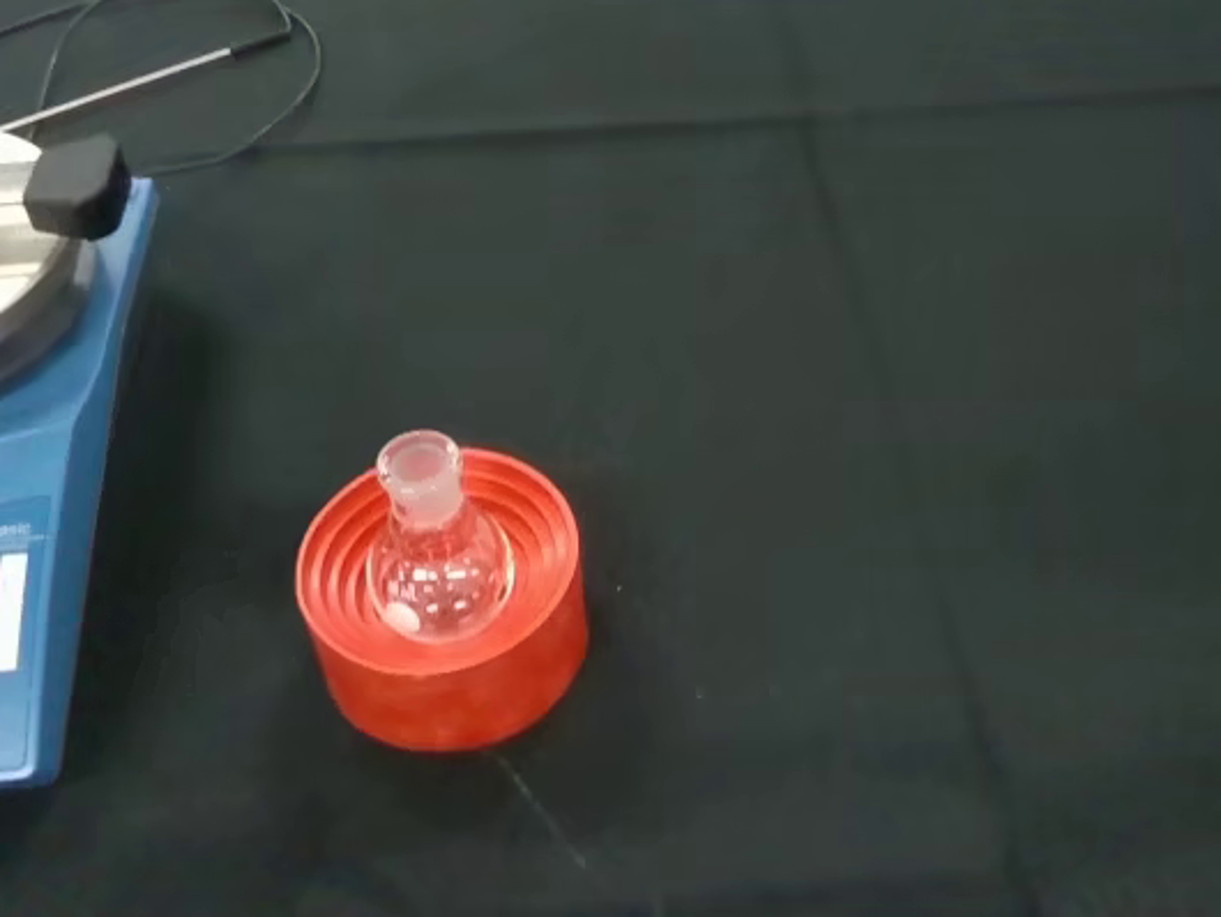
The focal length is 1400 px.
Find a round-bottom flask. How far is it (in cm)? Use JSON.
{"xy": [438, 561], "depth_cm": 45.9}
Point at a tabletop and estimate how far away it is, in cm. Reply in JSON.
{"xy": [996, 390], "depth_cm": 59.5}
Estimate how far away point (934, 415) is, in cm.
58.4
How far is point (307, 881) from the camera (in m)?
0.443
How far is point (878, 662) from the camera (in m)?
0.500
